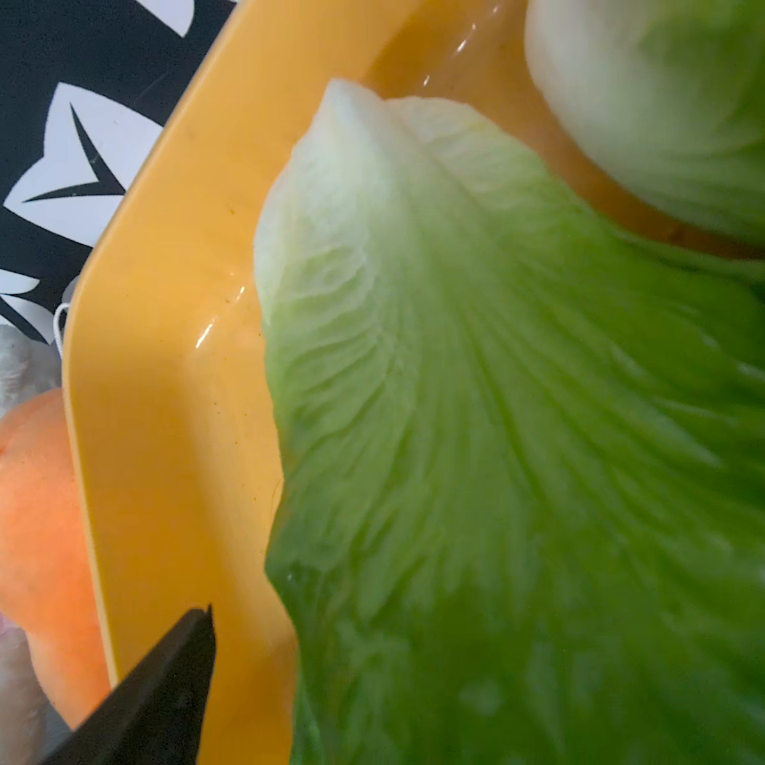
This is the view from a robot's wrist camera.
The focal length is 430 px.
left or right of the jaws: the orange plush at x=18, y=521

Left.

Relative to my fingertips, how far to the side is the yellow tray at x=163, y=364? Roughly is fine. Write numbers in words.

Left one hundred twenty-two millimetres.

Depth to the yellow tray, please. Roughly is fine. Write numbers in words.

Two hundred thirty-seven millimetres.

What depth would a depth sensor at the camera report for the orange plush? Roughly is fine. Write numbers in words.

One hundred eighty-nine millimetres.

